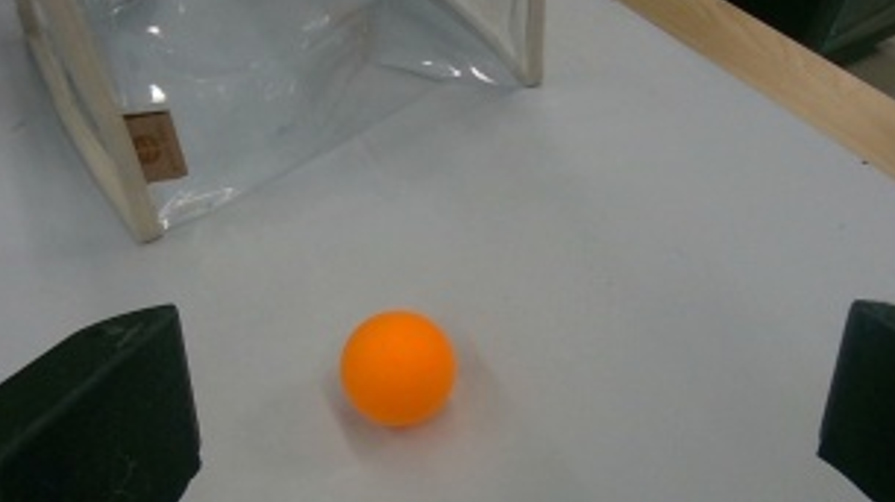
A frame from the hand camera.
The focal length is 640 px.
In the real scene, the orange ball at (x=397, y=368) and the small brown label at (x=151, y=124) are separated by 5.7 inches, point to point.
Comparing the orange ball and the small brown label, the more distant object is the small brown label.
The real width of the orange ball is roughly 1.5 inches.
